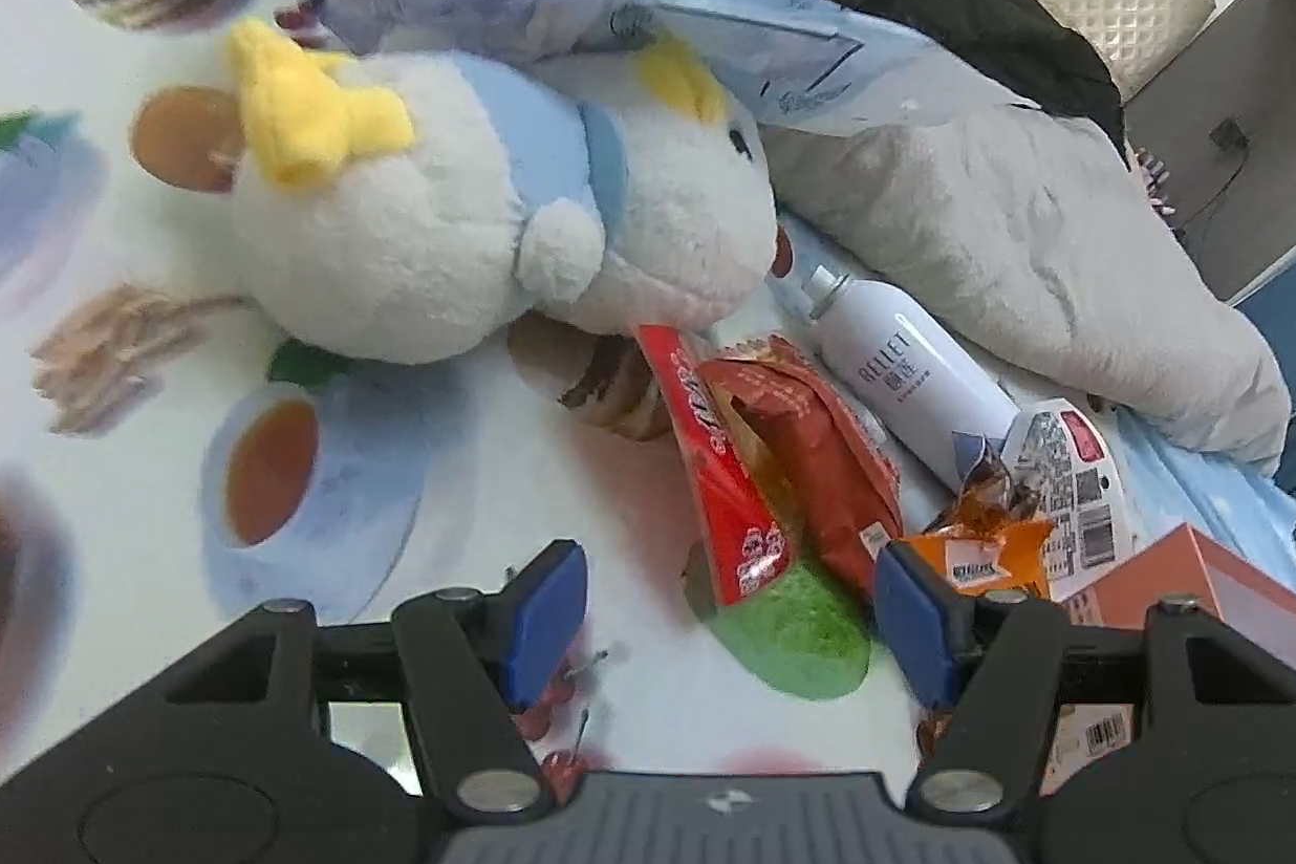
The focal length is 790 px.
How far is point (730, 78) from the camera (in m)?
0.303
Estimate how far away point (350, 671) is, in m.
0.084
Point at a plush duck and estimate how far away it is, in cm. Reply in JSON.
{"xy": [416, 201], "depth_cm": 19.6}
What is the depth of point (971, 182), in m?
0.550
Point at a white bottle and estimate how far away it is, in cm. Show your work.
Pixel: (882, 344)
Edge pixels: (864, 402), (941, 326)
Size in pixels = sqrt((941 - 864)^2 + (402 - 326)^2) = 108 px
Physical size: about 5.7 cm
Distance = focal length * physical size / size in pixels = 790 * 5.7 / 108 = 41.7 cm
